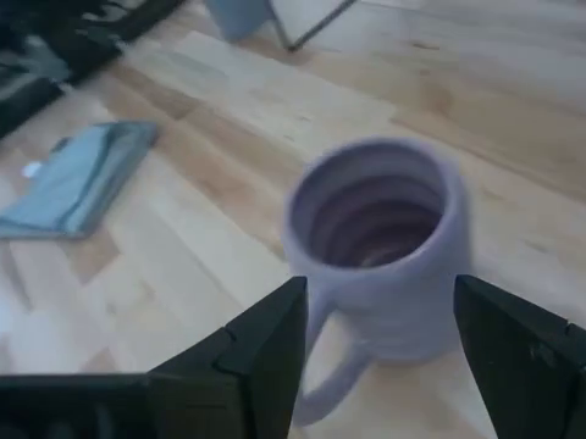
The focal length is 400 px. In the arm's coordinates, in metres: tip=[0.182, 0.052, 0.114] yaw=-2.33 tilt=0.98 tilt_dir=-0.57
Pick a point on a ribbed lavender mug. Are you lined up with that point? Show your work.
Ribbed lavender mug: at (375, 231)
Where the gripper would land if lowered straight down: (430, 389)
Error right in the image ≈ -0.017 m
Error up in the image ≈ 0.076 m
Image right, in the arm's axes = (cos(yaw), sin(yaw)) = (cos(-2.33), sin(-2.33)) = (-0.688, -0.725)
Image up, in the arm's axes = (-sin(yaw), cos(yaw)) = (0.725, -0.688)
Move = error right * image right + error up * image up = -0.017 * (-0.688, -0.725) + 0.076 * (0.725, -0.688) = (0.067, -0.040) m
Target = tip + move = (0.182, 0.052) + (0.067, -0.040) = (0.249, 0.012) m
Distance to move = sqrt(0.067^2 + (-0.040)^2) = 0.078 m
Lined up (within 0.02 m)? 0.078 >= 0.02, so no
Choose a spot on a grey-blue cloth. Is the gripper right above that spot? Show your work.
Grey-blue cloth: at (88, 168)
Where the gripper would land if lowered straight down: (430, 389)
Error right in the image ≈ -0.333 m
Error up in the image ≈ 0.236 m
Image right, in the arm's axes = (cos(yaw), sin(yaw)) = (cos(-2.33), sin(-2.33)) = (-0.688, -0.725)
Image up, in the arm's axes = (-sin(yaw), cos(yaw)) = (0.725, -0.688)
Move = error right * image right + error up * image up = -0.333 * (-0.688, -0.725) + 0.236 * (0.725, -0.688) = (0.400, 0.079) m
Target = tip + move = (0.182, 0.052) + (0.400, 0.079) = (0.582, 0.131) m
Distance to move = sqrt(0.400^2 + 0.079^2) = 0.408 m
Lined up (within 0.02 m)? 0.408 >= 0.02, so no
